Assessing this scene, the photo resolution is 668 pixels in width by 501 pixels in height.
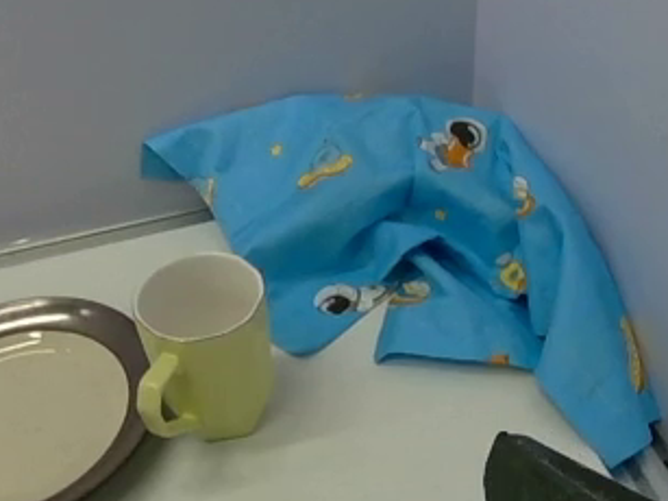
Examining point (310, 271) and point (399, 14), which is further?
point (399, 14)

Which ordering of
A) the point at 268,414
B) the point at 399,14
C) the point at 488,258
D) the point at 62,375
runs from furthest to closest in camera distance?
the point at 399,14, the point at 488,258, the point at 62,375, the point at 268,414

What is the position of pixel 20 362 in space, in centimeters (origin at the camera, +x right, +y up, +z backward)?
(-24.5, -8.7, -64.3)

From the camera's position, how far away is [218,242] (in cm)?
75.0

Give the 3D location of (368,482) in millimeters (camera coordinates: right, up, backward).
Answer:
(22, -148, -543)

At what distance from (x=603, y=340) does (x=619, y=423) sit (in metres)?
0.055

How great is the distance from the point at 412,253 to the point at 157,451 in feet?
0.827

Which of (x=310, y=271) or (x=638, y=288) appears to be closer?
(x=638, y=288)

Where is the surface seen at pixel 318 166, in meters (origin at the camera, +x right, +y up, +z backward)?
(-0.014, 0.066, -0.703)

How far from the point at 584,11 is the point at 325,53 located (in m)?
0.229

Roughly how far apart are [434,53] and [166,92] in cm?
23.5

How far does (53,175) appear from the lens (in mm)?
747

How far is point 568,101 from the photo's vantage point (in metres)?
0.641

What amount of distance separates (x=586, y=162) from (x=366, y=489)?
0.278 m

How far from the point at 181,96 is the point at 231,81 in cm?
4.4

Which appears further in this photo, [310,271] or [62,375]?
[310,271]

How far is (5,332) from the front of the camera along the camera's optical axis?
65.8 centimetres

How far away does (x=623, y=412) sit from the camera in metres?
0.561

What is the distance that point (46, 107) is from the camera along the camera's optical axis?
0.707 meters

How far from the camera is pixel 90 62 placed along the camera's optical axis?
2.276 ft

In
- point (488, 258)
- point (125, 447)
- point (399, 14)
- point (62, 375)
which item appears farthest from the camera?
point (399, 14)

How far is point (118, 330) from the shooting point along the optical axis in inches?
25.38

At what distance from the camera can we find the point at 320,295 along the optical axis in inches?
26.86
